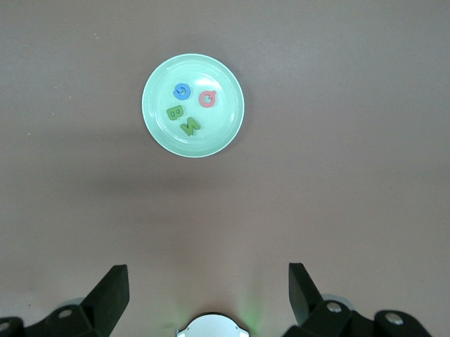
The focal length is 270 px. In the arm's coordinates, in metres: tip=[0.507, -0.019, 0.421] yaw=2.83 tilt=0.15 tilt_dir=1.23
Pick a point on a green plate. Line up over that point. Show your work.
Green plate: pixel (225, 134)
Where the gripper would land: (219, 146)
Error right in the picture ≈ 0.011 m
Error up in the picture ≈ 0.022 m
Picture right, in the arm's axes = (cos(yaw), sin(yaw)) = (cos(2.83), sin(2.83)) = (-0.952, 0.307)
Picture up, in the arm's axes = (-sin(yaw), cos(yaw)) = (-0.307, -0.952)
Move = error right * picture right + error up * picture up = 0.011 * (-0.952, 0.307) + 0.022 * (-0.307, -0.952) = (-0.017, -0.018) m
New position = tip + move = (0.507, -0.019) + (-0.017, -0.018) = (0.490, -0.037) m
Distance to move = sqrt((-0.017)^2 + (-0.018)^2) = 0.025 m
Lined up to begin with (within 0.02 m)? 0.025 >= 0.02, so no
